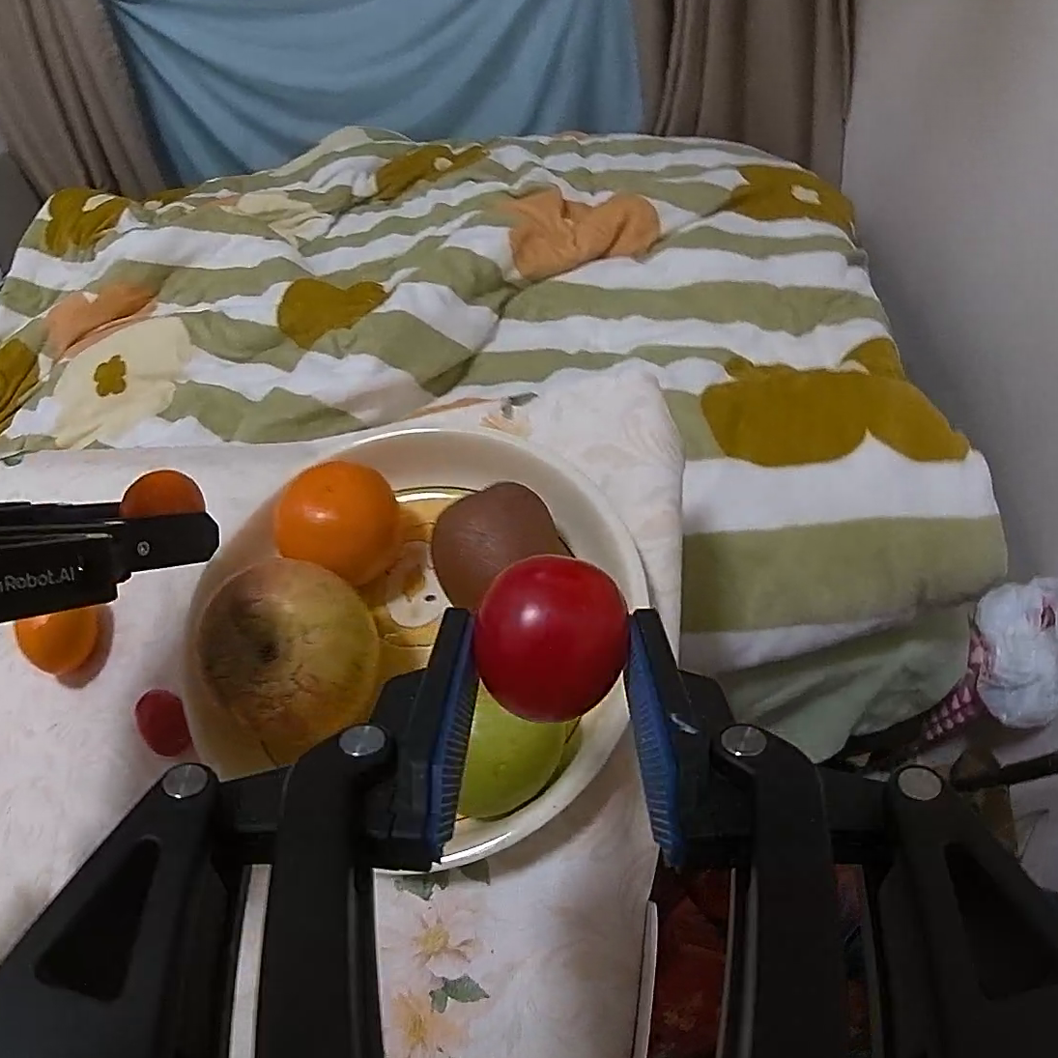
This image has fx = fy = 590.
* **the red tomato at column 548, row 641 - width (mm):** 29
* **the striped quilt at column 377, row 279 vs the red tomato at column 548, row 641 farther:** striped quilt
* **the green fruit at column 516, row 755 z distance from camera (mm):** 172
